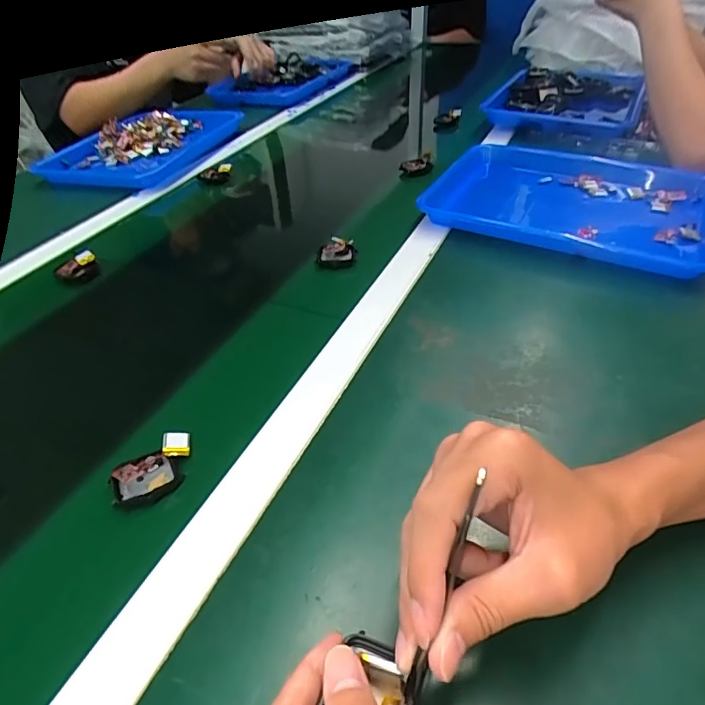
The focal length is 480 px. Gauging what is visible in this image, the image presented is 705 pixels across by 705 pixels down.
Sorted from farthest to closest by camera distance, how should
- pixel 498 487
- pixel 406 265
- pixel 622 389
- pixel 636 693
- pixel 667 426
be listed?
pixel 406 265
pixel 622 389
pixel 667 426
pixel 636 693
pixel 498 487

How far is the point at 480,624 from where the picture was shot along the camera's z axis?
0.652ft

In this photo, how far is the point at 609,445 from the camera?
347 millimetres

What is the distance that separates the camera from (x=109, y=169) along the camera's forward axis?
0.82 metres

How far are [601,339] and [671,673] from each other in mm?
270

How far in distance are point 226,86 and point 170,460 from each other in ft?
3.40

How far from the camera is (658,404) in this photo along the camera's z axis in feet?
1.23

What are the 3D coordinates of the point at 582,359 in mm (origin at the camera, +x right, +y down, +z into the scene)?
(202, 6, 422)

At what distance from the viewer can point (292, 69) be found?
1.17 metres

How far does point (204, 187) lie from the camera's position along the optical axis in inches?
29.92

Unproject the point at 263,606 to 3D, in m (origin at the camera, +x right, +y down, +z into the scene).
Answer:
(-0.052, 0.146, 0.277)

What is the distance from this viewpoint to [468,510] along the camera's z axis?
0.638 feet

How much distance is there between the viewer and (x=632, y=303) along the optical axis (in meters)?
0.47

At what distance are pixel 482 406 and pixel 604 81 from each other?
0.86 meters

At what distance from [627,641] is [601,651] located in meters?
0.01

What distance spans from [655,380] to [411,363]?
0.20 metres

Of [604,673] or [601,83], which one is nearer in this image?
[604,673]

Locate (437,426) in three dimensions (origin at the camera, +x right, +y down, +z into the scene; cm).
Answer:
(6.5, 5.7, 37.2)

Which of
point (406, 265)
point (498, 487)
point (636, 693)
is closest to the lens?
point (498, 487)

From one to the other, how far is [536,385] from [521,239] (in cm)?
22.0

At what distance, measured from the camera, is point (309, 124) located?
1398 mm

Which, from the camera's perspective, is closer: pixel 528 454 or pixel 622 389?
pixel 528 454

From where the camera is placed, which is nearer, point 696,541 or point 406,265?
point 696,541
